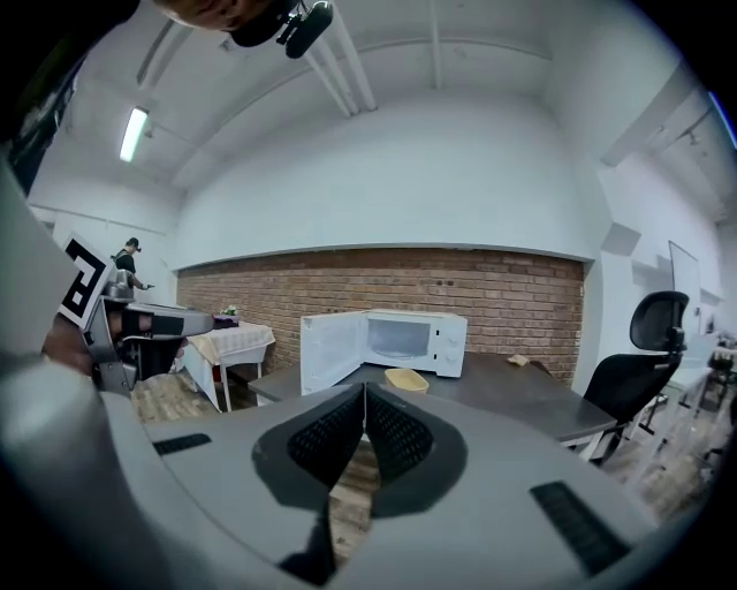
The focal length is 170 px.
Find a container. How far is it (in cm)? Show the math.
Position in the image: (407, 377)
Edge pixels: (386, 377), (428, 382)
Span in pixels = √((428 − 386)² + (382 − 377)²) = 42 px
Real span ≈ 14.3 cm
Depth = focal length × real span ÷ span in pixels = 170 × 14.3 ÷ 42 = 57.9 cm
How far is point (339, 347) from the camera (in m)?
0.591
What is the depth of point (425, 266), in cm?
109.0
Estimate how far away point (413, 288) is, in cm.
110.9
